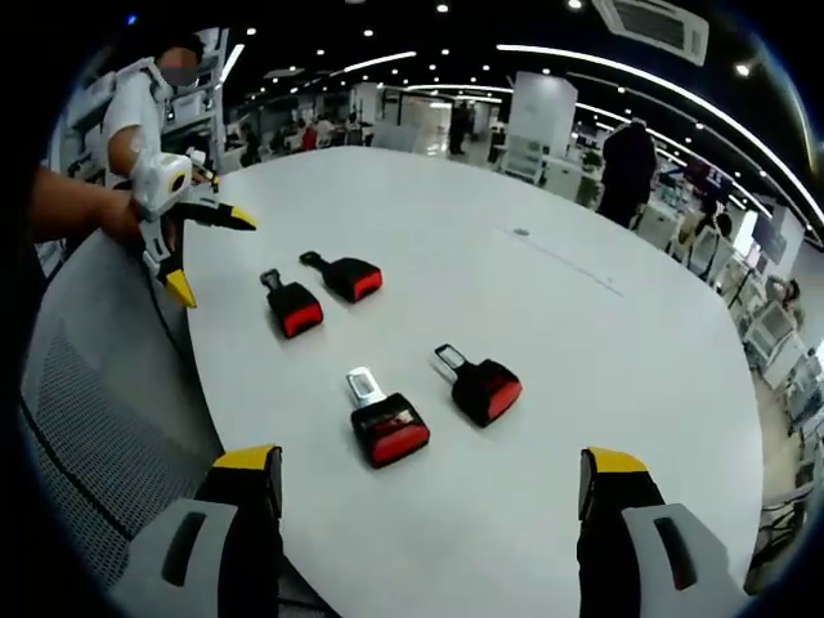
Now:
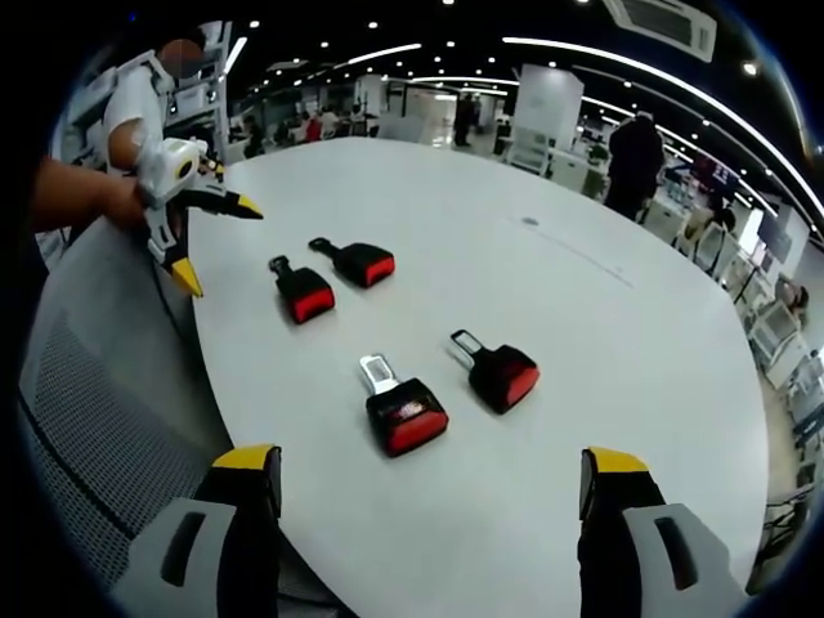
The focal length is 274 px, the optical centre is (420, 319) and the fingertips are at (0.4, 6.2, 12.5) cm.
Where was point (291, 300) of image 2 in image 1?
[281, 316]
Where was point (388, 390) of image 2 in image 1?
[371, 404]
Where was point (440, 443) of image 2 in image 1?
[423, 455]
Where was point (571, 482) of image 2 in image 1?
[555, 490]
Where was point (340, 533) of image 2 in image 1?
[327, 539]
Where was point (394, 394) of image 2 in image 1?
[377, 408]
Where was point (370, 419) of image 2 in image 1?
[354, 432]
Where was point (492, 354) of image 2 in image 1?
[475, 368]
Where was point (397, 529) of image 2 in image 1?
[380, 537]
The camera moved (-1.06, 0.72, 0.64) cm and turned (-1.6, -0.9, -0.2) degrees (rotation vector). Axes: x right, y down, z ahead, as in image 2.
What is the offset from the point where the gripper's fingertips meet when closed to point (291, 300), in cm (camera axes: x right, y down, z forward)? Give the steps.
Match in image 1: (281, 316)
Lens distortion: small
Without the rotation = (281, 316) rotated by (1.6, 0.9, 0.2) degrees = (286, 308)
Shift in y = 308 − 300 = 8 px, too small to triangulate
Depth by eye ≈ 26.0 cm
Right of the camera ≈ -13.2 cm
Down from the camera ≈ -1.9 cm
From the fingertips = (right, down, depth) − fingertips = (-13.2, -1.9, 26.0) − (0.4, 6.2, 12.5) = (-13.6, -8.1, 13.5) cm
Is that point where the fingertips would close? no
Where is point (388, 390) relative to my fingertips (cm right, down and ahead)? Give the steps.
Match in image 1: (371, 404)
Lens distortion: too large to triangulate
Depth by eye ≈ 20.7 cm
Right of the camera ≈ -2.5 cm
Down from the camera ≈ 5.5 cm
From the fingertips = (right, down, depth) − fingertips = (-2.5, 5.5, 20.7) − (0.4, 6.2, 12.5) = (-2.9, -0.7, 8.2) cm
Is that point where the fingertips would close? no
